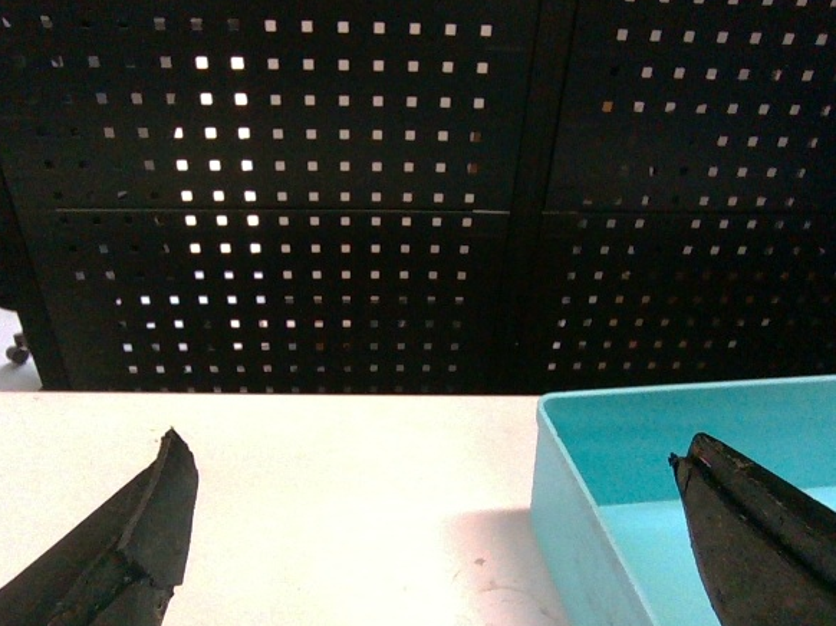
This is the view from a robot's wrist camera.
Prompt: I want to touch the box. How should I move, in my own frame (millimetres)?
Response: right by 94, down by 144 and forward by 73

